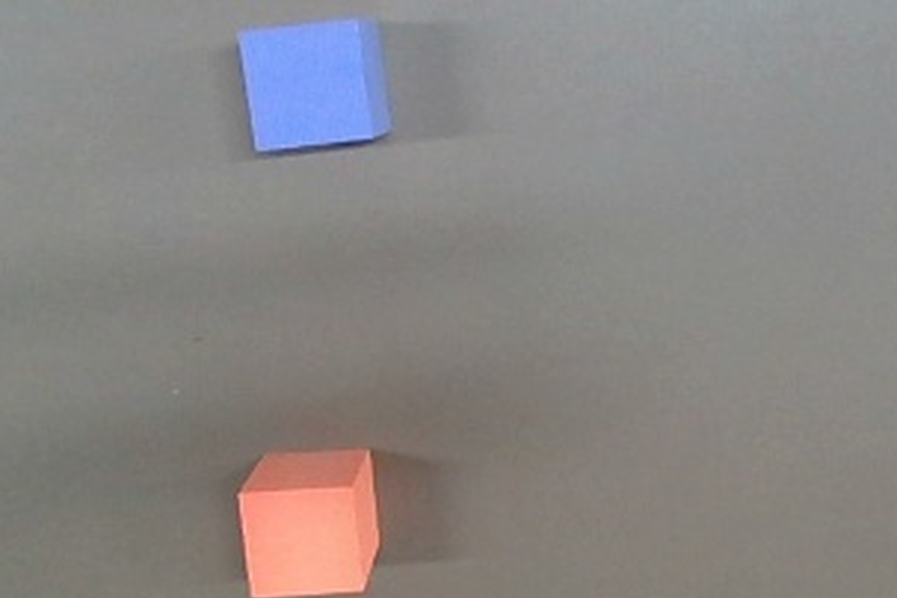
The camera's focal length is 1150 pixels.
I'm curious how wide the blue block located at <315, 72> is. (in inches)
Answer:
Roughly 2.7 in.
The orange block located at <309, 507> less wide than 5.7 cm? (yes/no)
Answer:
no
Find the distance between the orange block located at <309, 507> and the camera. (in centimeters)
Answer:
Its depth is about 60.8 cm.
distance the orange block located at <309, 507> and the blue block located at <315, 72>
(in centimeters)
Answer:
approx 22.9 cm
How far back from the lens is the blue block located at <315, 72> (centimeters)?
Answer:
56.7 cm from the camera.
